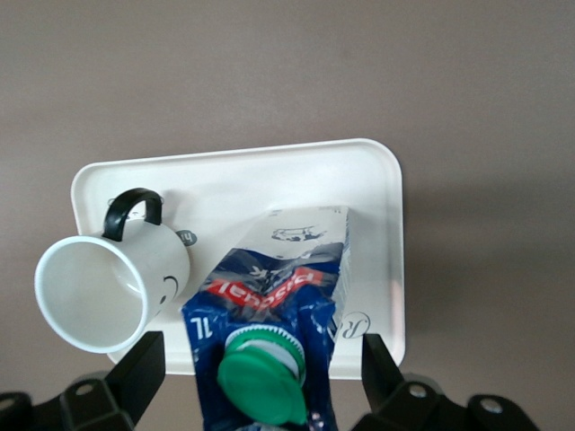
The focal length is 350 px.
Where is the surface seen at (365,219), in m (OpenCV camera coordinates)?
(0.065, 0.002, 0.301)

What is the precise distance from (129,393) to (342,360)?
25.0 centimetres

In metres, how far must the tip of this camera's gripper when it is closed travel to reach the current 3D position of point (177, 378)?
0.266

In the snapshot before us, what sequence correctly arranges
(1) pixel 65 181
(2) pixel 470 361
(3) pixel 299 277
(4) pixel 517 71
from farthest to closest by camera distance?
(1) pixel 65 181, (2) pixel 470 361, (4) pixel 517 71, (3) pixel 299 277

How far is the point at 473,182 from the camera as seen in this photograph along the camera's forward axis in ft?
0.942

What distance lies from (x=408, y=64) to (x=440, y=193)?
0.109 meters

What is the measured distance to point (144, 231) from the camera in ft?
0.993

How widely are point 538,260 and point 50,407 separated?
339 mm

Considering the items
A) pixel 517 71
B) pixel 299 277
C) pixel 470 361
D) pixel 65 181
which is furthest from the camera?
pixel 65 181

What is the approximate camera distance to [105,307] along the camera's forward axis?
31.1cm

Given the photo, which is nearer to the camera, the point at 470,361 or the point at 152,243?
the point at 152,243

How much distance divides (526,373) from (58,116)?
50.1 centimetres

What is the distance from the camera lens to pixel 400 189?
0.290 metres

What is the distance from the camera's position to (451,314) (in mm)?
312

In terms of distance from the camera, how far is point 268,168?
309 millimetres

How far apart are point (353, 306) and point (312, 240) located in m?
0.134

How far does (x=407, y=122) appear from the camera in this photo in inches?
11.30

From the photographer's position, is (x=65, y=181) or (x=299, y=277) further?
(x=65, y=181)

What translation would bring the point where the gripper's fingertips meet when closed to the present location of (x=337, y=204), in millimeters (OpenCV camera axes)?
(52, -71, 139)

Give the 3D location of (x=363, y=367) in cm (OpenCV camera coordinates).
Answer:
(3.2, 6.5, 14.8)

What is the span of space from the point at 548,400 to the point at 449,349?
0.097 m

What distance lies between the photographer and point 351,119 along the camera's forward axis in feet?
0.964

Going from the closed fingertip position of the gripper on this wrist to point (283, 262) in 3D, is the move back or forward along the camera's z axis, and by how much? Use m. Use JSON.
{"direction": "forward", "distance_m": 0.024}

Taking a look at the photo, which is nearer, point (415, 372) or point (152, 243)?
point (152, 243)

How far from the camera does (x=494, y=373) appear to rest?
315 millimetres

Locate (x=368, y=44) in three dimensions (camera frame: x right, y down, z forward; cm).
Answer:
(6.4, -14.0, 28.0)

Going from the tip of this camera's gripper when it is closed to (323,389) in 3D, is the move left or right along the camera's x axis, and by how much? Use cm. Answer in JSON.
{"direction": "right", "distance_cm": 2.4}
